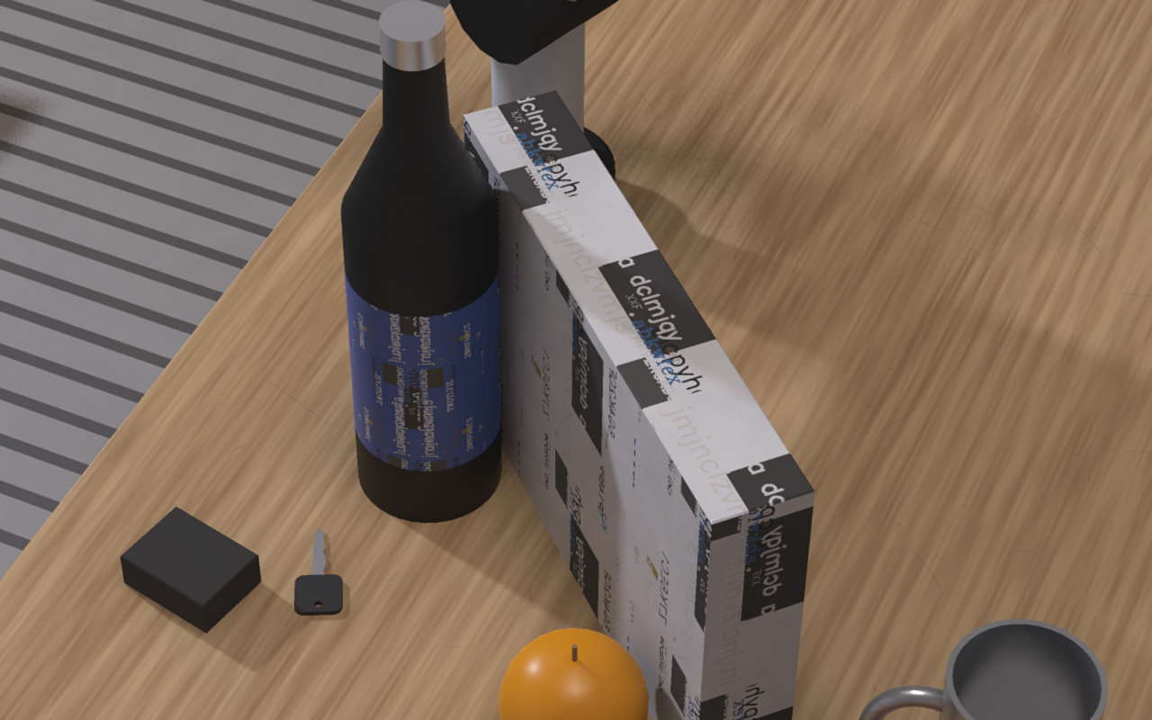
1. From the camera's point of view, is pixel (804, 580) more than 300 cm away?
no
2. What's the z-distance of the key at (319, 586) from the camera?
Around 147 cm.
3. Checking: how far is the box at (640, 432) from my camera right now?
It's about 130 cm away.
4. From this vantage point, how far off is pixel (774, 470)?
Pixel (774, 470) sits about 126 cm away.
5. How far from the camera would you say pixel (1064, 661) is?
Depth: 134 cm.
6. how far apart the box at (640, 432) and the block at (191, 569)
Estimated: 28 cm.
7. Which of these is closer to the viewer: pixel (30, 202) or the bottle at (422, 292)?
I'd say the bottle at (422, 292).
